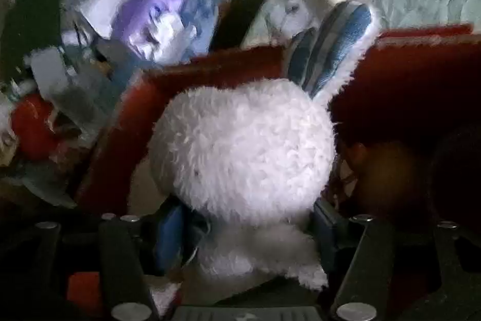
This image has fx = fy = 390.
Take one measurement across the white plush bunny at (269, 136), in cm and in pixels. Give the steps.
Physical size ≈ 5.5 cm
Endpoints: (162, 115), (334, 150)
Size in the image = √((334 - 162)² + (150 - 115)²) = 176 px
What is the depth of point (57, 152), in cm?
56.2
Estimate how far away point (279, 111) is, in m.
0.111
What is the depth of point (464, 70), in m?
0.171
